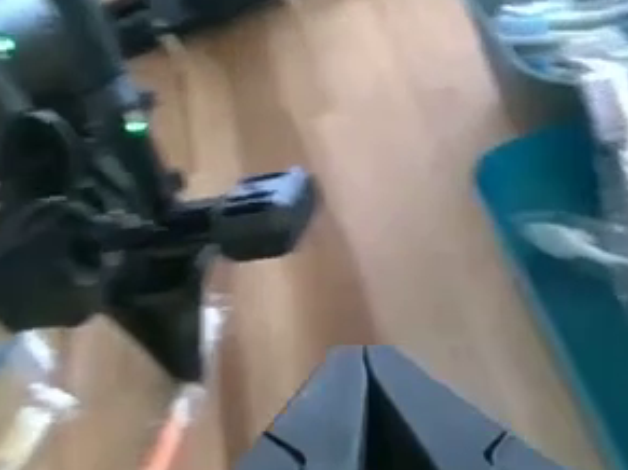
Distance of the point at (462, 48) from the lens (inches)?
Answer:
18.3 in
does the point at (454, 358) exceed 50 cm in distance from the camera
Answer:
No
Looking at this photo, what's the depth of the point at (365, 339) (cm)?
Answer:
34.5 cm
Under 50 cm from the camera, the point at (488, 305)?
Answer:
Yes
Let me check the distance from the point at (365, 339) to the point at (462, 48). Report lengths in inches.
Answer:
8.8 in
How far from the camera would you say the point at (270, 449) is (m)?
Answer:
0.069 m
